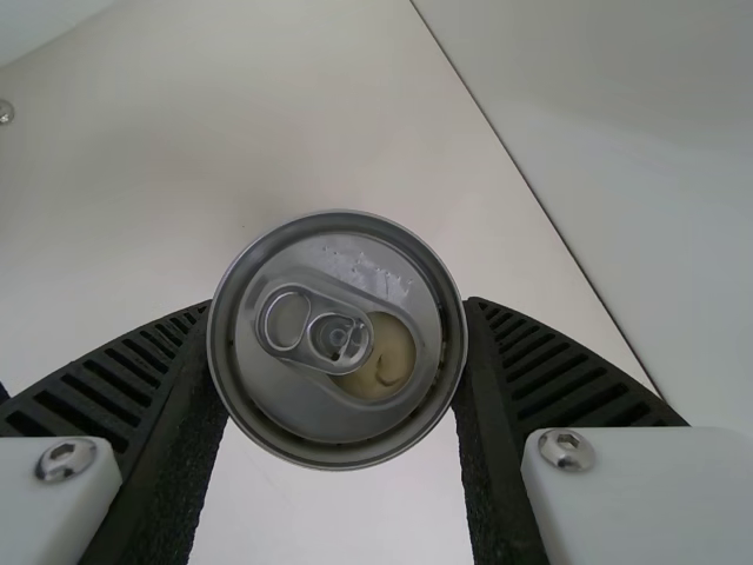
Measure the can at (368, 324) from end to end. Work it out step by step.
Real size ≈ 5.4 cm
Endpoints: (222, 398), (453, 283)
Apparent size = √((453 − 222)² + (398 − 283)²) = 258 px
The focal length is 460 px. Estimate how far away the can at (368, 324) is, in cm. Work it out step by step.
Distance from the camera = focal length × real size ÷ apparent size = 460 × 5.4 ÷ 258 = 9.6 cm
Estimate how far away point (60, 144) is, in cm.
23.9
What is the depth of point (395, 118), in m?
0.25
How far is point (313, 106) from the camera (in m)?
0.25
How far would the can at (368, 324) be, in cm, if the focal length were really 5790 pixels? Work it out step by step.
Distance from the camera = focal length × real size ÷ apparent size = 5790 × 5.4 ÷ 258 = 121.2 cm
